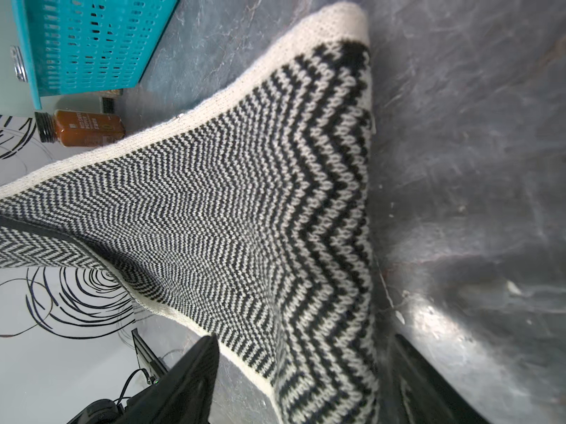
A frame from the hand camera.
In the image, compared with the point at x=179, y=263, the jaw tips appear lower.
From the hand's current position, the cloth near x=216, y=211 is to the left.
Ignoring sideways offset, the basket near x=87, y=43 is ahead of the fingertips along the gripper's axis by 20.0 centimetres.
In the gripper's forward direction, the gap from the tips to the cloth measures 10.3 centimetres.
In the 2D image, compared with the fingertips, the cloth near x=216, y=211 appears higher.
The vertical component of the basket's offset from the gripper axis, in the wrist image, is 12.0 centimetres up.
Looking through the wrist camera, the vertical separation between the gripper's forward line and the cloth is 0.5 centimetres up.
